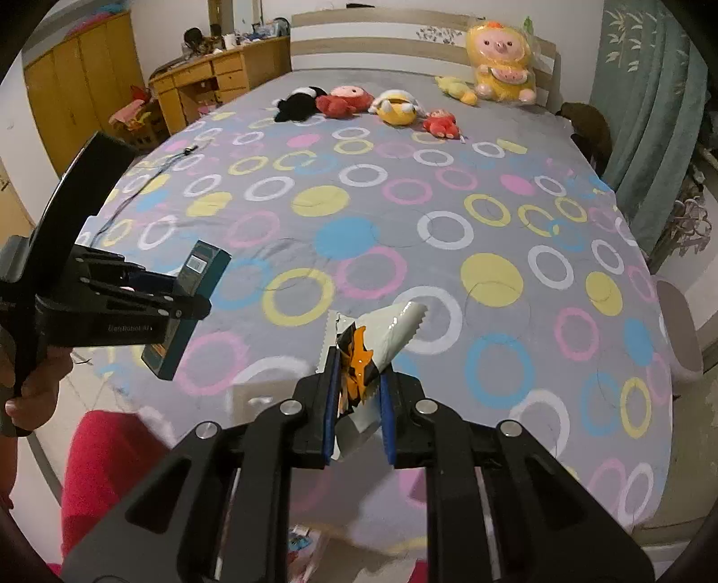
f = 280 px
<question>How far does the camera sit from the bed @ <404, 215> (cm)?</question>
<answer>I'd say 49.2 centimeters.</answer>
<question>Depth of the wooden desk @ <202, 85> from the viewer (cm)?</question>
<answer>Roughly 147.9 centimeters from the viewpoint.</answer>
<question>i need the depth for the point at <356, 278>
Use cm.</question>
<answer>Maybe 40.8 centimeters.</answer>
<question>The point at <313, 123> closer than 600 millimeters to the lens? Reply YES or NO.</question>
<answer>NO</answer>
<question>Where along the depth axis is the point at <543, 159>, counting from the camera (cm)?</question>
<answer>Roughly 67.9 centimeters from the viewpoint.</answer>
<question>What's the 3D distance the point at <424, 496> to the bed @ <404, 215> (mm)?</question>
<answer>Roughly 444 millimeters in a straight line.</answer>
